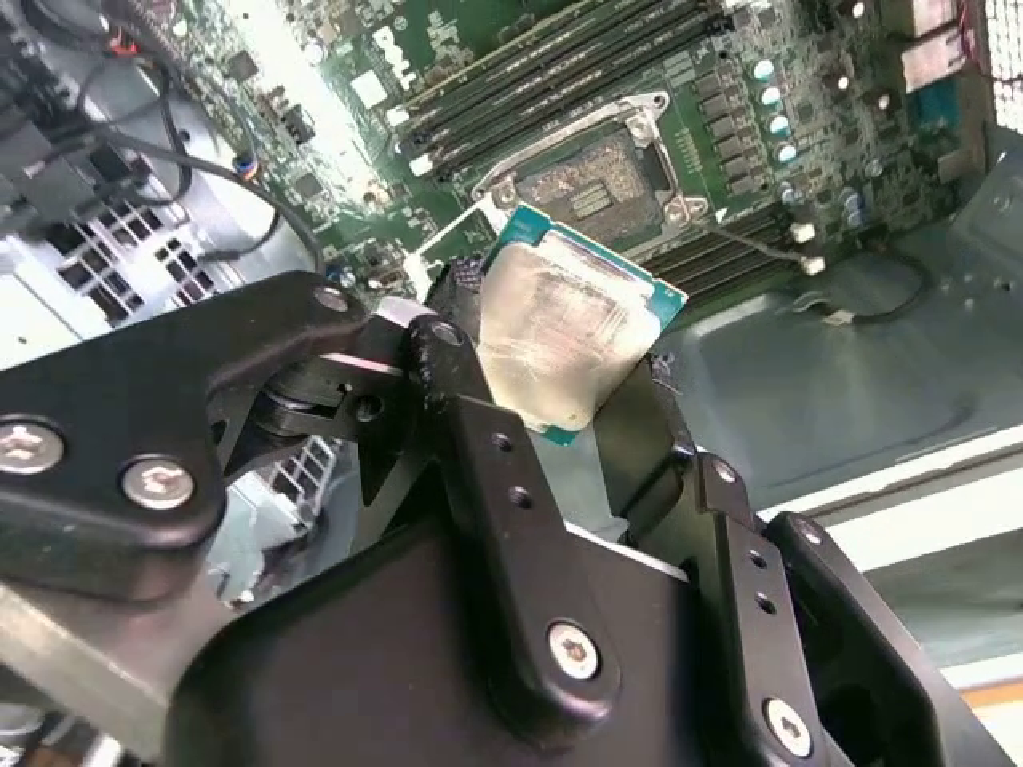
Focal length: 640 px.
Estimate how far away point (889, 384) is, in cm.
26.2
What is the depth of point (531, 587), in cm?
6.6
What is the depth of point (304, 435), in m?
0.102
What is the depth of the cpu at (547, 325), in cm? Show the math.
Actual size ≈ 4.1 cm
Opposite edges: (480, 287), (627, 371)
Size in the image = √((627 - 480)² + (371 - 287)²) = 169 px
Depth = focal length · actual size / size in the image = 640 · 4.1 / 169 = 15.5 cm
